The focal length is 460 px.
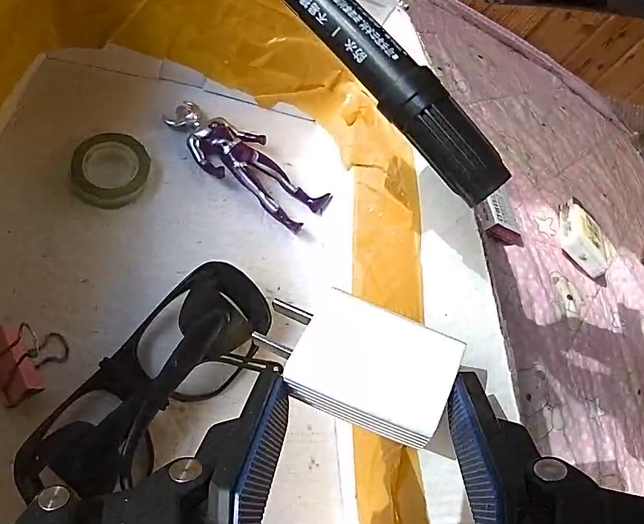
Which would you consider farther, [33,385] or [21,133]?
[21,133]

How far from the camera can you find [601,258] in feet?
1.265

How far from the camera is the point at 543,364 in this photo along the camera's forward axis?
0.317 meters

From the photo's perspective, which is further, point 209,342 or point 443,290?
point 209,342

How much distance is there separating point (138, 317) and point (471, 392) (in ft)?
0.554

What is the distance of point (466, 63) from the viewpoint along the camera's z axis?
522mm

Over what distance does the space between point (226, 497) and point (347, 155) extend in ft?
0.771

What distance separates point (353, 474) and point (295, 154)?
0.210 m

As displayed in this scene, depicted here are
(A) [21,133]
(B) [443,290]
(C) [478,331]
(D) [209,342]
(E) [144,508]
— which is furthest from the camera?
(A) [21,133]

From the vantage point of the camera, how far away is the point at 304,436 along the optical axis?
220 mm

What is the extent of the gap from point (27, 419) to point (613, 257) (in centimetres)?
54.5

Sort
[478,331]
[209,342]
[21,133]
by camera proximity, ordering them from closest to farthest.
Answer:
[478,331]
[209,342]
[21,133]

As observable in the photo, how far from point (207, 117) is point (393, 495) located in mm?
256

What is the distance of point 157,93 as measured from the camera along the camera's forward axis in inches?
11.21

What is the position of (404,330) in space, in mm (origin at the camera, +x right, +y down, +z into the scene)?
(22, 18, 119)

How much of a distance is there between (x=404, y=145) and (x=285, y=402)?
0.146 m

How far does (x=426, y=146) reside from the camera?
9.7cm

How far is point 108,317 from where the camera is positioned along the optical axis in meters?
0.207

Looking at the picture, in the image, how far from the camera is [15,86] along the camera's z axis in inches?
8.82

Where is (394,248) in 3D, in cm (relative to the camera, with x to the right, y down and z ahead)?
(3.3, -0.6, 21.0)

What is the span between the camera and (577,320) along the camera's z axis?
365 millimetres

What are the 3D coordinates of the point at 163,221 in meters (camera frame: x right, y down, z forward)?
(-0.089, -0.022, 0.245)

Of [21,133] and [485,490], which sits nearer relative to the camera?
[485,490]
